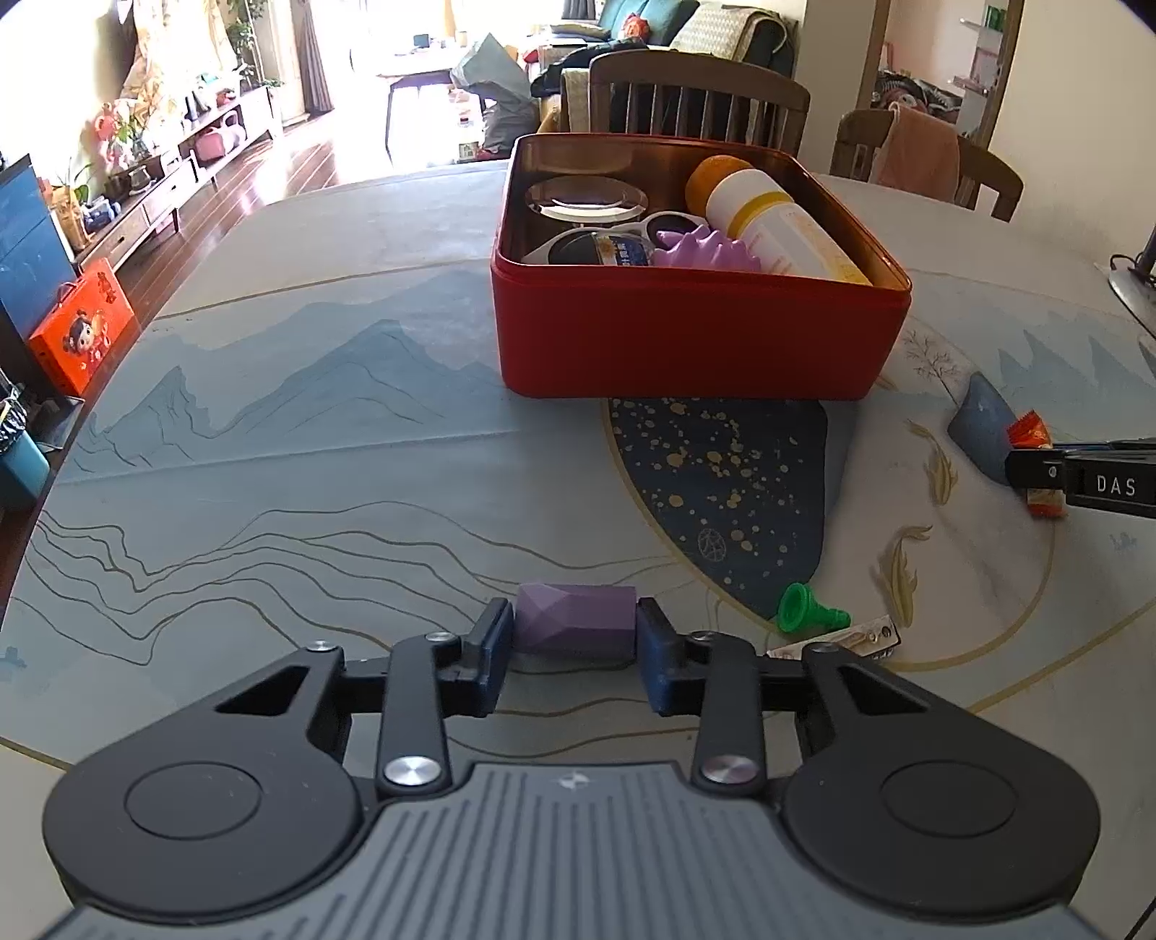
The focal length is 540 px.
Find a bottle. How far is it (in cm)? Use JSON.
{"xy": [748, 207], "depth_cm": 23.3}
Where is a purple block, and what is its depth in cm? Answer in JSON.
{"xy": [587, 621], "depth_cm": 14.6}
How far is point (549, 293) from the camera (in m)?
0.19
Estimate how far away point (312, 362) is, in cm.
25.0
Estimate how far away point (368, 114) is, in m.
3.16
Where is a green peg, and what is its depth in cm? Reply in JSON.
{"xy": [800, 612], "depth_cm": 16.2}
